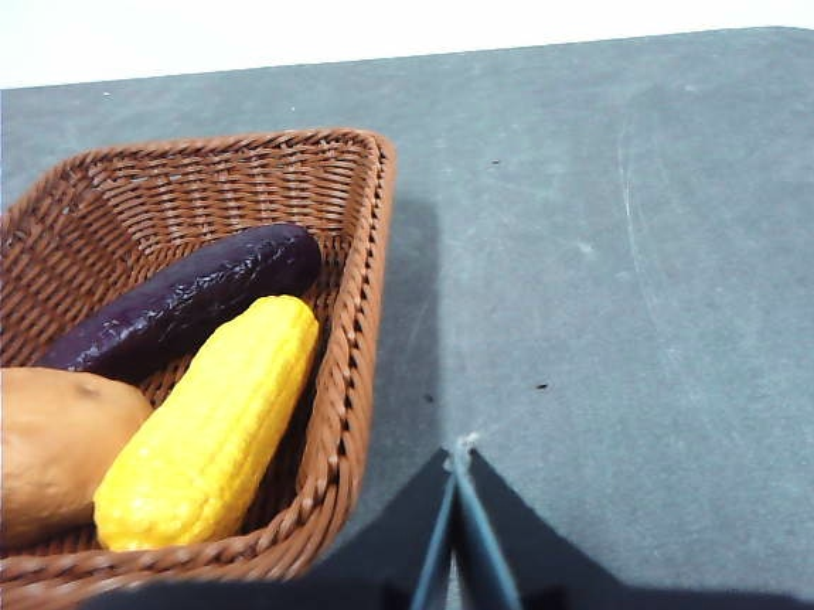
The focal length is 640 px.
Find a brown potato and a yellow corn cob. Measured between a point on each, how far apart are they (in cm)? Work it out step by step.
Brown potato: at (50, 450), depth ≈ 20.2 cm
Yellow corn cob: at (214, 422), depth ≈ 21.7 cm
Offset in the image plane ≈ 4.7 cm
Depth offset = 21.7 - 20.2 = 1.5 cm
Straight-line distance = √(offset in the image plane² + depth offset²) = √(4.7² + 1.5²) = 4.9 cm
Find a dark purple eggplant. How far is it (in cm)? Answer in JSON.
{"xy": [186, 300], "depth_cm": 28.8}
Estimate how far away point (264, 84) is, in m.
0.64
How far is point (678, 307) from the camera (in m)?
0.34
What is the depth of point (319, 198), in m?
0.39
